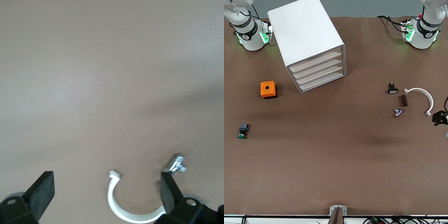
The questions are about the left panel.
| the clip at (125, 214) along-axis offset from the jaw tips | 31.7 cm |
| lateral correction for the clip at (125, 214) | right |
